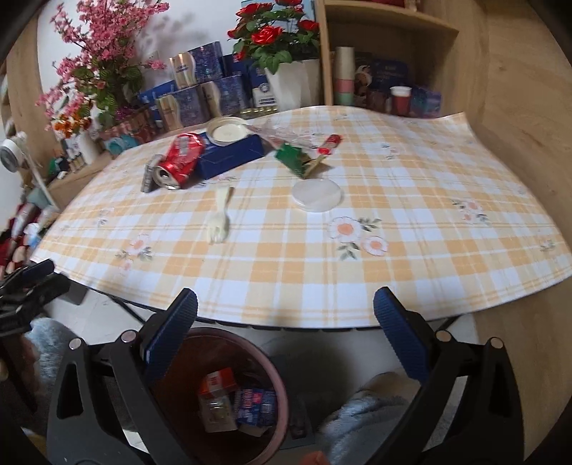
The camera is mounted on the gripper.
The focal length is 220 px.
Input: Report the point-to-point distance between the crushed red drink can at pixel [180, 161] and the checked tablecloth at pixel [410, 282]. Roughly is fine.
Output: ~35 cm
Input: How far is the white disc lid at pixel [316, 195] away from the dark blue box at pixel [232, 155]? Roughly is fine.
Output: ~17 cm
Input: Is the distance from the camera to the round tin lid at pixel [228, 130] greater than the distance to the point at [123, 168]?
Output: no
Input: Please identify which of the green wrapper at pixel [294, 161] and the point at [123, 83] is nearest the camera.
Output: the green wrapper at pixel [294, 161]
Input: Is the pale plastic fork at pixel [220, 218] out past 10 cm from the camera?
Output: yes
Input: Check whether the distance from the camera to the white disc lid at pixel [316, 195] is below 50 cm.
Output: yes
Input: Estimate the camera's range to the crushed red drink can at pixel [180, 161]. Roughly is fine.
Output: ~31 cm
